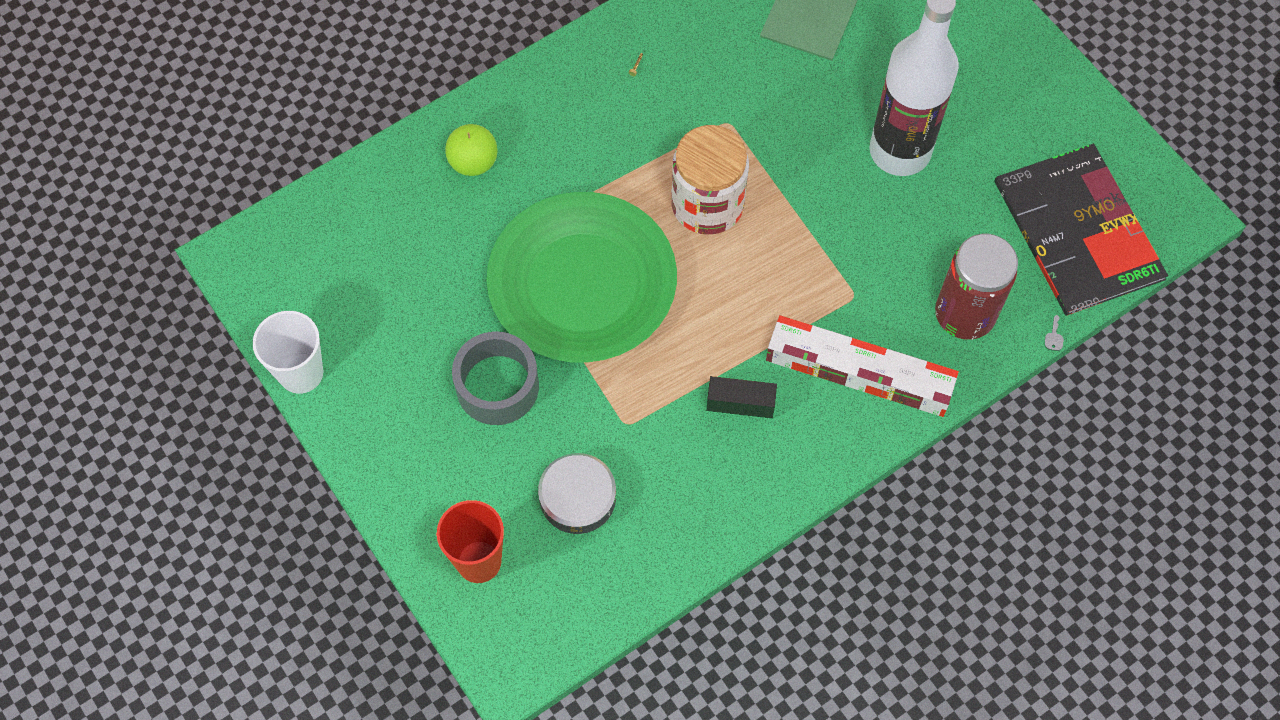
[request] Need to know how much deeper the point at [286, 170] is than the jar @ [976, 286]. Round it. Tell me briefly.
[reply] Approximately 120 cm.
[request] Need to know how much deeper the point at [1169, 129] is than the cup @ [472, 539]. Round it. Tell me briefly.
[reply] Approximately 123 cm.
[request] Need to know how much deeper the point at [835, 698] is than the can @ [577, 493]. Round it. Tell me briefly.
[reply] Approximately 81 cm.
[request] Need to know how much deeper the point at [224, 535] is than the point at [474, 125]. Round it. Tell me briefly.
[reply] Approximately 75 cm.
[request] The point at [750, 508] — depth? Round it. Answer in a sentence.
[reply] It's roughly 187 cm from the lens.
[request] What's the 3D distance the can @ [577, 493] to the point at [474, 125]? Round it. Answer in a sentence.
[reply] It's about 47 cm.
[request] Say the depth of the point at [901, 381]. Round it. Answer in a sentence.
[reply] I'd estimate 189 cm.
